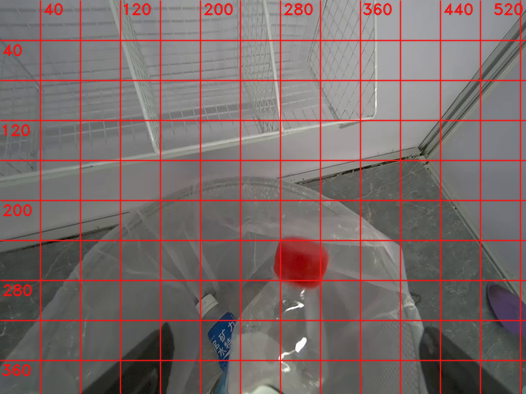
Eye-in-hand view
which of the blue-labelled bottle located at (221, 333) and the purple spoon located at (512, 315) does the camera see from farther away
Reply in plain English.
It would be the purple spoon.

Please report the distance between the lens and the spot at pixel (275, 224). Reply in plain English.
It's roughly 9.3 inches from the lens.

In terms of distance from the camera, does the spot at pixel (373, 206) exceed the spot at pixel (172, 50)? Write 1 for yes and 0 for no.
1

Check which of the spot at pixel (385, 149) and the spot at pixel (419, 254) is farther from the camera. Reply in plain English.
The spot at pixel (385, 149) is the farther one.

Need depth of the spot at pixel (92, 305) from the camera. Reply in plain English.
It's roughly 8.0 inches from the lens.

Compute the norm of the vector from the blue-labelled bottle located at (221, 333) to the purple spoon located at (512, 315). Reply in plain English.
Straight line: 21.4 inches.

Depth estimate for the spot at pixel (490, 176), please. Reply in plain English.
Close to 21.2 inches.

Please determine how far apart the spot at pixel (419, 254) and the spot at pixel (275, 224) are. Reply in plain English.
Best guess: 17.0 inches.

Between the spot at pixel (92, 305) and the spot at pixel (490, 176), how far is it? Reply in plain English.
I'd say 29.6 inches.

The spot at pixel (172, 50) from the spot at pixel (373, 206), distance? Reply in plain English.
Approximately 18.7 inches.

